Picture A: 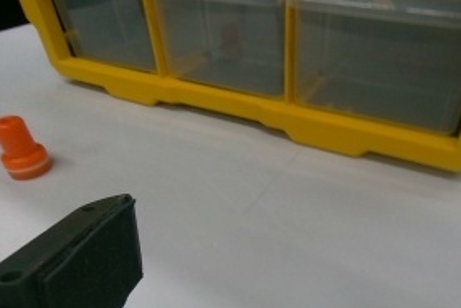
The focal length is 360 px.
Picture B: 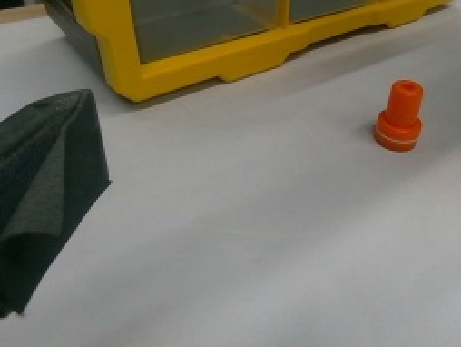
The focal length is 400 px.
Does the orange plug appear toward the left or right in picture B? Right
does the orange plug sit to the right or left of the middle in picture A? Left
